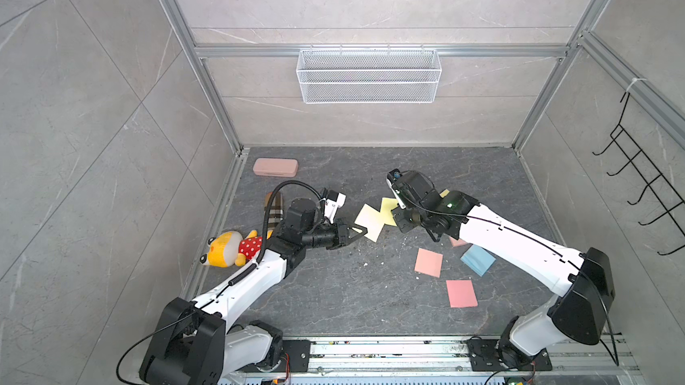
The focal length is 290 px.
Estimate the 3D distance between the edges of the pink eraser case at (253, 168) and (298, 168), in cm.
17.4
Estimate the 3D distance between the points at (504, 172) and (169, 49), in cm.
120.5
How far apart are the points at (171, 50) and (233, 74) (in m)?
0.19
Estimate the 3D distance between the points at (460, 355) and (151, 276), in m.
0.80
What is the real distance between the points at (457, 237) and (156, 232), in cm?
77.5
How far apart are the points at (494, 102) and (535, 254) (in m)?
0.78
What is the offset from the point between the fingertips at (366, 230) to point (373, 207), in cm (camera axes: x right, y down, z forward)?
2.0, -6.0, 1.7
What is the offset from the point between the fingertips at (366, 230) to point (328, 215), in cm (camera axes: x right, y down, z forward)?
-9.8, -4.7, -3.1
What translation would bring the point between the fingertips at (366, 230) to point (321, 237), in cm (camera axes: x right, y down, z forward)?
-10.7, 0.0, -8.3
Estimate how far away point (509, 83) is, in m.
1.05
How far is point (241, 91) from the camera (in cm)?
106.9
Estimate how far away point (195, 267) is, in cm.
95.6
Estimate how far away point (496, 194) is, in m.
1.09
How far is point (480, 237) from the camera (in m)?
0.52
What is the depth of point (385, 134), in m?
1.22
